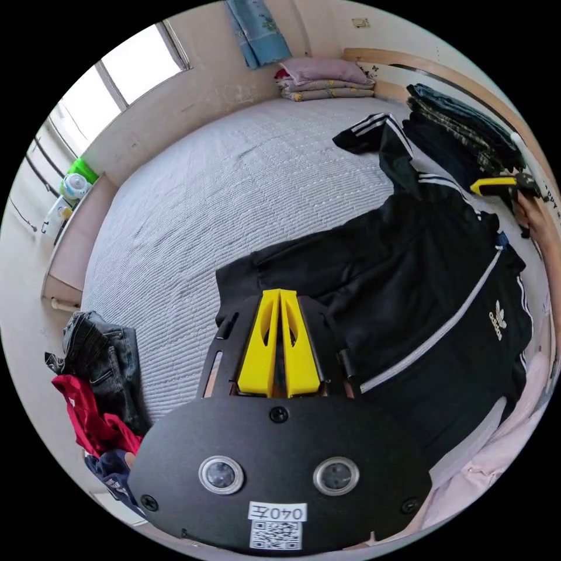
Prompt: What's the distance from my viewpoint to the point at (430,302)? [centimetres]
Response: 19.7

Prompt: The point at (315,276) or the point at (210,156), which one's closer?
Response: point at (315,276)

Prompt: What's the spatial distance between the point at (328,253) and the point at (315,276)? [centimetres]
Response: 4.5

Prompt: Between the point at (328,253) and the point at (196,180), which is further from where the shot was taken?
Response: point at (196,180)

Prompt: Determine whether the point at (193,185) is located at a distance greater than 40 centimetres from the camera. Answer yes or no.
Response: yes

